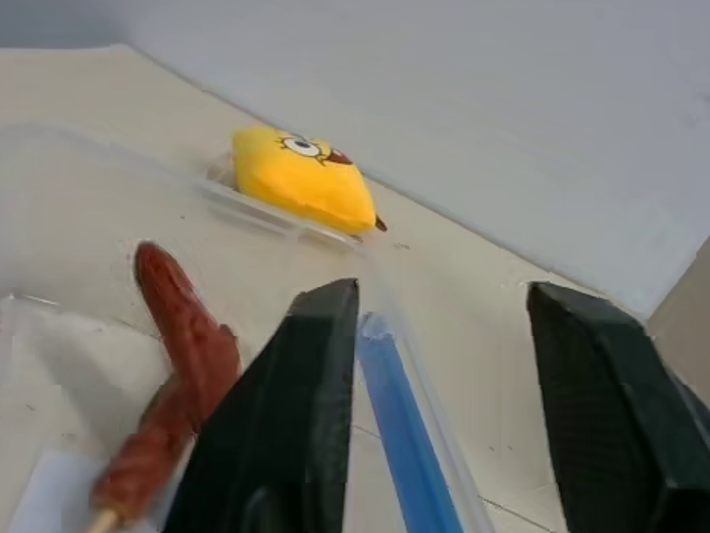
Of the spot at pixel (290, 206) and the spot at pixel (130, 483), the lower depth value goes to the spot at pixel (130, 483).
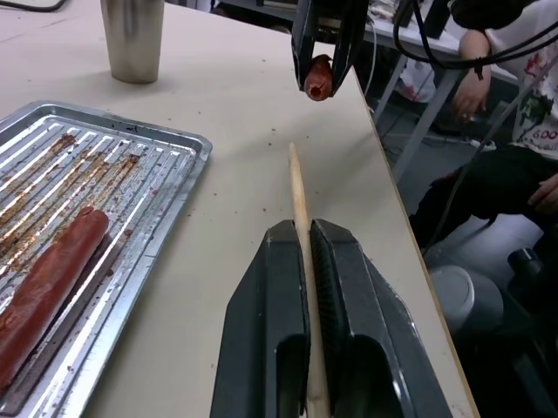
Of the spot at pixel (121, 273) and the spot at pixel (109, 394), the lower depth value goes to the spot at pixel (109, 394).
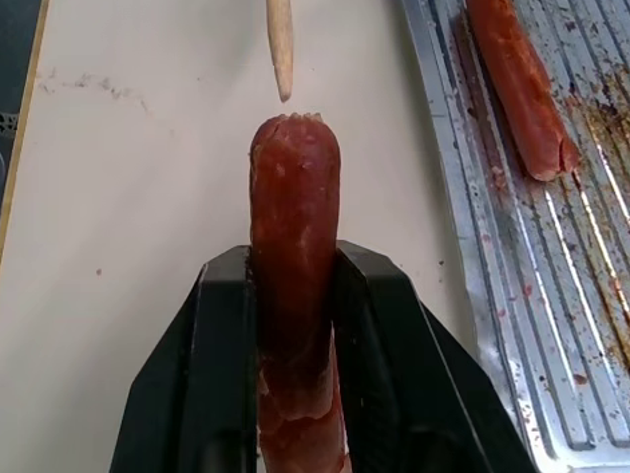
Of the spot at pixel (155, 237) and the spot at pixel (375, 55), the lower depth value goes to the spot at pixel (155, 237).
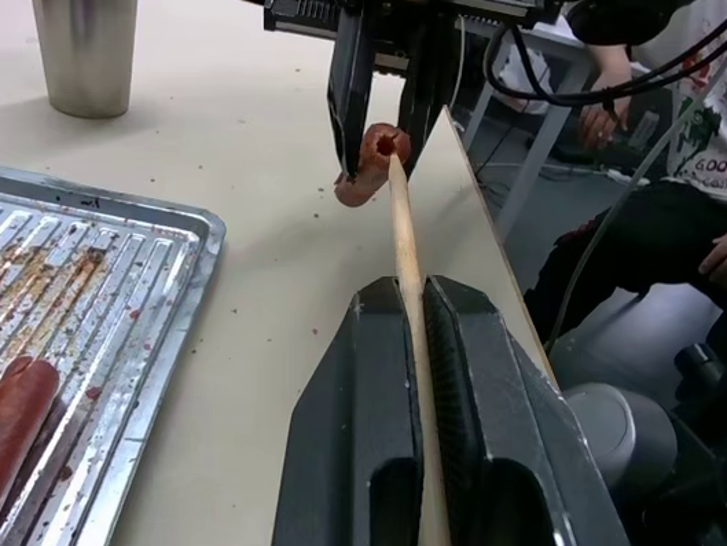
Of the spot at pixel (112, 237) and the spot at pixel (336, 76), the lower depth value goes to the spot at pixel (336, 76).
